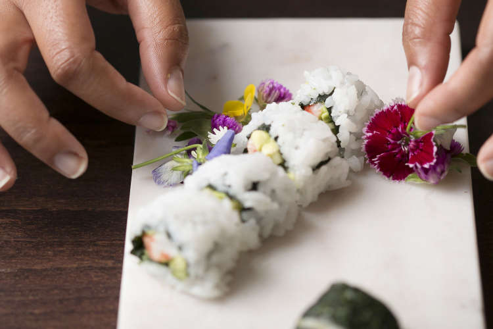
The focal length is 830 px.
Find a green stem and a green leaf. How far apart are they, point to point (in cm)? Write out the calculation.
Green stem: pixel (165, 156), depth ≈ 32.5 cm
Green leaf: pixel (190, 116), depth ≈ 34.8 cm
Offset across the image ≈ 1.9 cm
Depth offset = 34.8 − 32.5 = 2.3 cm
Total distance = √(offset across the image² + depth offset²) = √(1.9² + 2.3²) = 3.0 cm
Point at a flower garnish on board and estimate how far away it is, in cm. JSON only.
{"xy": [410, 147], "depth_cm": 31.2}
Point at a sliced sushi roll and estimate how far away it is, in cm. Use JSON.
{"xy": [192, 240], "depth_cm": 27.9}
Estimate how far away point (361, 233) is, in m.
0.31
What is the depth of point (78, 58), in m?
0.31
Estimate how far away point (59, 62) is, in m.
0.31
